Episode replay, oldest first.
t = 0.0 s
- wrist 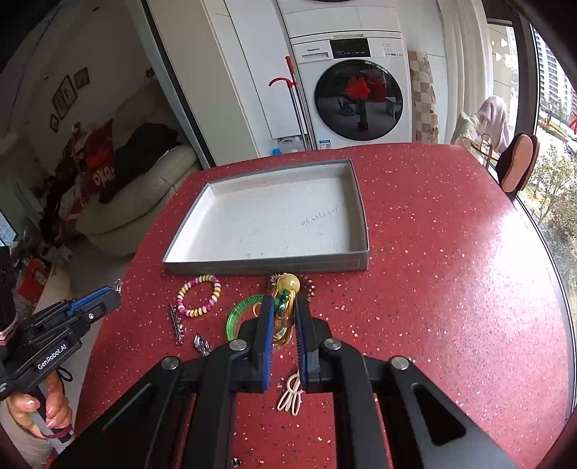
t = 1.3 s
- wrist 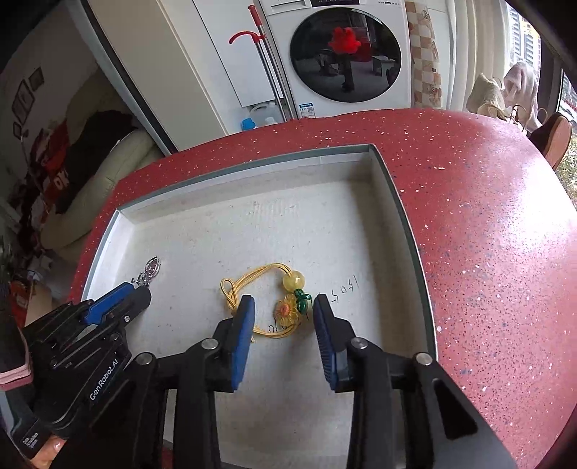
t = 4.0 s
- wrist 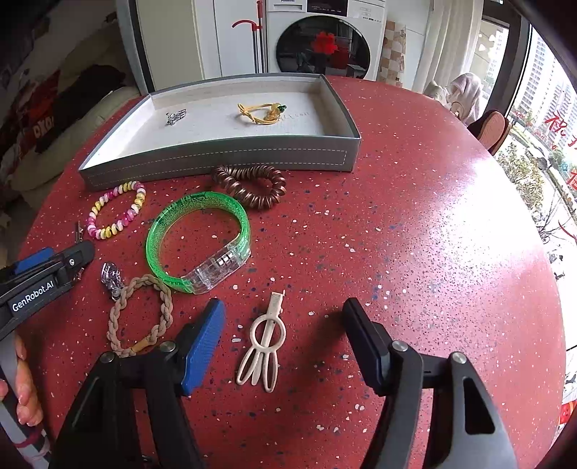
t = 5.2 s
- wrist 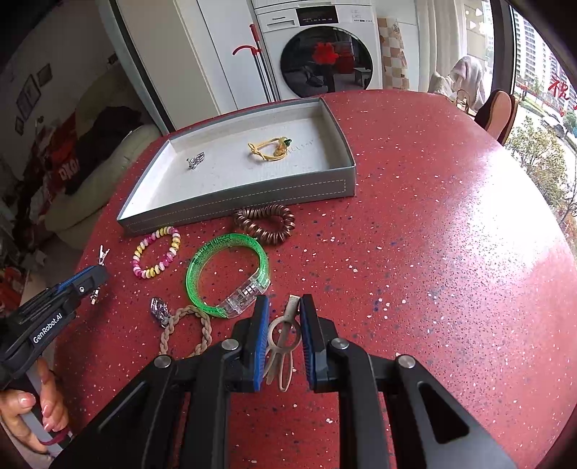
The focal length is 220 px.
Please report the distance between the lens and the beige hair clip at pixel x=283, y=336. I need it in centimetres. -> 11.3cm from the camera.
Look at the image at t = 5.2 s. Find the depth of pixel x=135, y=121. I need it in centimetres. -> It's about 95.3cm away.
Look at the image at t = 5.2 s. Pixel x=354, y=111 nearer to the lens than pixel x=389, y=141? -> no
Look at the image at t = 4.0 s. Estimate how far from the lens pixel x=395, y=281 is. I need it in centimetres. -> About 13.3cm.
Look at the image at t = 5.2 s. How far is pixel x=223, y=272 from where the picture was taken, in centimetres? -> Depth: 19.3cm.
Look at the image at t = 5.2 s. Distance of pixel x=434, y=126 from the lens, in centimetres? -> Estimated at 26.2cm.
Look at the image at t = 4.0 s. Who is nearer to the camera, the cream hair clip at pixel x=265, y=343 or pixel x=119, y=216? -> Pretty sure it's the cream hair clip at pixel x=265, y=343.
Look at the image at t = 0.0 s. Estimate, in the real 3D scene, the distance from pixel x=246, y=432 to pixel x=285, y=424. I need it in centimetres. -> Somewhere around 4.2cm.
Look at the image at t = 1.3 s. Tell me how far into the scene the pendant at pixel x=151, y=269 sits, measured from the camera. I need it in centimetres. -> About 18.1cm.
